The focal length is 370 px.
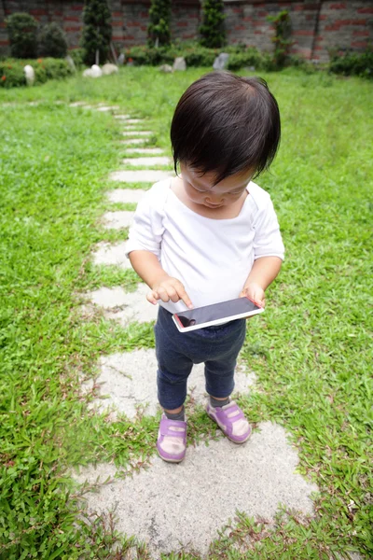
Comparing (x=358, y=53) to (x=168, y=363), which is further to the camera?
(x=358, y=53)

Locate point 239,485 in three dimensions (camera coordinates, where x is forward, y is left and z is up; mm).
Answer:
(1410, -201, -784)

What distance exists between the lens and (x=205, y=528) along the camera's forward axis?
1.28 meters

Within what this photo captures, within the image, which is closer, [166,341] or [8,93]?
[166,341]

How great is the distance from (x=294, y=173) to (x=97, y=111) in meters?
4.10

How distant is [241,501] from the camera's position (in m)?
1.36

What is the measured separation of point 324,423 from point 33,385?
1.33 metres

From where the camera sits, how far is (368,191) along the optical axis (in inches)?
143

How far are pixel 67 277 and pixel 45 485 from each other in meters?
1.34

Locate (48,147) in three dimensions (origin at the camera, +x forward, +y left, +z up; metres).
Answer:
(4.52, 1.69, 1.62)

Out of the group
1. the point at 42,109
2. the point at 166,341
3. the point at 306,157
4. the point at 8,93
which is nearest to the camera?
the point at 166,341

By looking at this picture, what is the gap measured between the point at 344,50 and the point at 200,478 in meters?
14.5

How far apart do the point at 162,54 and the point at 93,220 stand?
38.7ft

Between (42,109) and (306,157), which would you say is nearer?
(306,157)

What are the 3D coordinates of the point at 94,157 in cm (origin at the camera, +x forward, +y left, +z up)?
(432, 107, 143)

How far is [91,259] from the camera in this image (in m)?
2.66

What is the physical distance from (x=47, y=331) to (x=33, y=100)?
7.30 meters

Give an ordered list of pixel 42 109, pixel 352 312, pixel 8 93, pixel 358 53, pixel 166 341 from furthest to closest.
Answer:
pixel 358 53, pixel 8 93, pixel 42 109, pixel 352 312, pixel 166 341

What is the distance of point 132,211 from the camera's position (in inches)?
127

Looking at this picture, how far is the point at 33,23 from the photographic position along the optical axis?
11555mm

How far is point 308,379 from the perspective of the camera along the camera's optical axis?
1.84 m

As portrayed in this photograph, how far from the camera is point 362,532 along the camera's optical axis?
50.2 inches

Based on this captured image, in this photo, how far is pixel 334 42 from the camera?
484 inches
